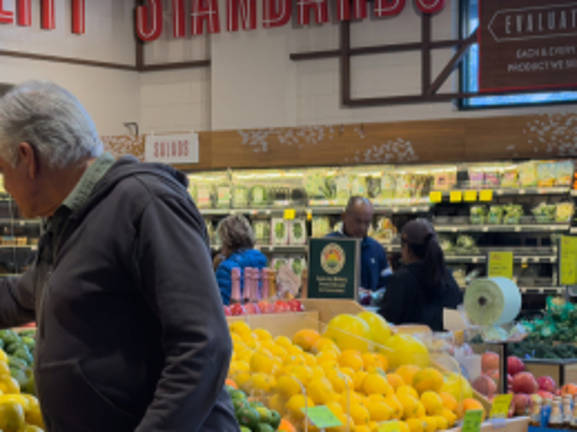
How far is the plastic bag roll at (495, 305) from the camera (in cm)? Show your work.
Edges: (463, 302), (521, 302)
Actual size ≈ 28.4 cm
Size in pixels = 521 - 463 = 58 px
Focal length ≈ 1240 px
Depth = focal length * actual size / size in pixels = 1240 * 28.4 / 58 = 607.2 cm
